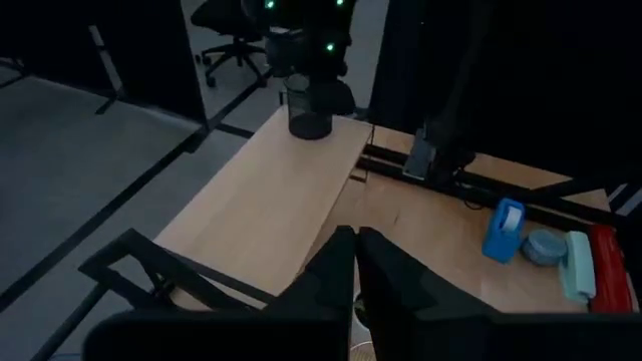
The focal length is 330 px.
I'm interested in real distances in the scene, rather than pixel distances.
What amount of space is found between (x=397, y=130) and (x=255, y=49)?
210.1 cm

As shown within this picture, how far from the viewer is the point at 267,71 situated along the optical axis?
8.564ft

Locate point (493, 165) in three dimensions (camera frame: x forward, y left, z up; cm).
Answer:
(77.4, -40.7, 4.3)

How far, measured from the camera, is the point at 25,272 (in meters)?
1.318

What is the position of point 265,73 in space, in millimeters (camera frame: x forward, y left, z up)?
(2583, 463, 877)

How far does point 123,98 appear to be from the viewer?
7.478 ft

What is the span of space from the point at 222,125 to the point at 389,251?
7.075 ft

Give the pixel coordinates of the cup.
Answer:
(309, 112)

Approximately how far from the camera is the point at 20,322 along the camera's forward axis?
3.842ft

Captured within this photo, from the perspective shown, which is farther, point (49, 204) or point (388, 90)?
point (49, 204)

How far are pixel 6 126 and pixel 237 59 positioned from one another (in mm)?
1581

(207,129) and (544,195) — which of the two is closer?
(544,195)

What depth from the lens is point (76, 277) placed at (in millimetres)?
1305

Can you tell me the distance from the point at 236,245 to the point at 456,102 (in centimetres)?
43.8

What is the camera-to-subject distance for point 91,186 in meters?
1.680

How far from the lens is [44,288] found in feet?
4.165

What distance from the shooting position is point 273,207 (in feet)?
1.555

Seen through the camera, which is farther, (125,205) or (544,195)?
(125,205)
